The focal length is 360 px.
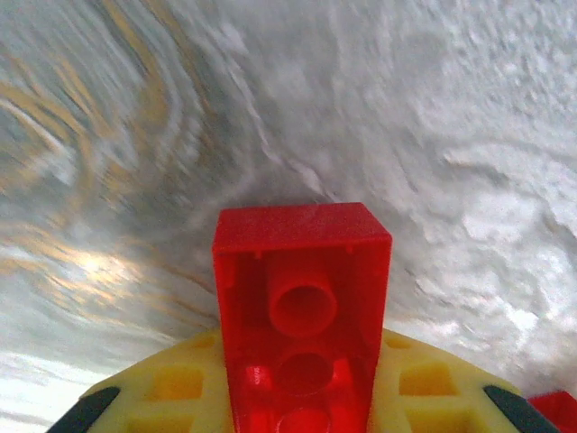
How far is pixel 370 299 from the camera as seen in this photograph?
0.213ft

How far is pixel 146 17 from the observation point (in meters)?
0.064

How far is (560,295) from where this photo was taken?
0.114 meters

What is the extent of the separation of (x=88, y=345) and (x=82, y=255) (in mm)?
25

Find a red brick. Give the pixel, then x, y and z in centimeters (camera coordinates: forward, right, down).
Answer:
(302, 306), at (6.4, 0.2, 1.6)

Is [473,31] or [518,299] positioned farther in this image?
[518,299]

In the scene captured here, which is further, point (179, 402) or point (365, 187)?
point (365, 187)

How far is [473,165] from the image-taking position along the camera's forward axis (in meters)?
0.090

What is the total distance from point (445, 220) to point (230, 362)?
6.5 centimetres

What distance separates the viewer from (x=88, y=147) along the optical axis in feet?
0.232

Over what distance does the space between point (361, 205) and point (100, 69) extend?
0.194 ft

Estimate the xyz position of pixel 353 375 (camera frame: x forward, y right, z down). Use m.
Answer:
(0.071, 0.012, 0.032)

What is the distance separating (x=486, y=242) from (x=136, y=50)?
0.099 metres

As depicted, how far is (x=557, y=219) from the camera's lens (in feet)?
0.334

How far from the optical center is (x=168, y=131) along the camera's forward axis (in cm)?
7.2

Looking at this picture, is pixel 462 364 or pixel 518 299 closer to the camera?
pixel 462 364

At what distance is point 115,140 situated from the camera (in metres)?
0.071

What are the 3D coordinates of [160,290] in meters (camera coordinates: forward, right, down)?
(0.086, -0.032, 0.018)
